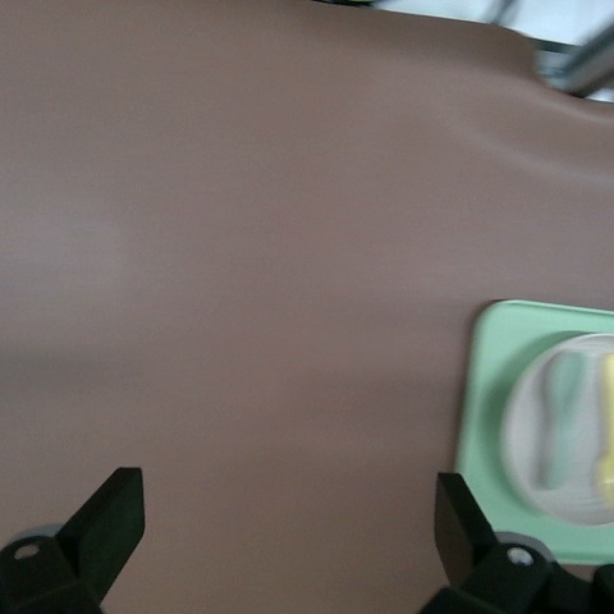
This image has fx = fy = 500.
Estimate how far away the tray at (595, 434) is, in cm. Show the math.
True size ~ 26.6 cm
Edges: (589, 563), (601, 310)
Size in the image = sqrt((601 - 589)**2 + (563 - 310)**2) = 253 px
Depth = focal length * true size / size in the image = 500 * 26.6 / 253 = 52.6 cm
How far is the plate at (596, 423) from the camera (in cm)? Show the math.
True size ~ 19.3 cm
Edges: (596, 334), (596, 525)
Size in the image = 525 - 334 = 191 px
Depth = focal length * true size / size in the image = 500 * 19.3 / 191 = 50.5 cm
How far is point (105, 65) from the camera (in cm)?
44.1
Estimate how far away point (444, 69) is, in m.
0.48
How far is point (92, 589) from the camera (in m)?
0.12
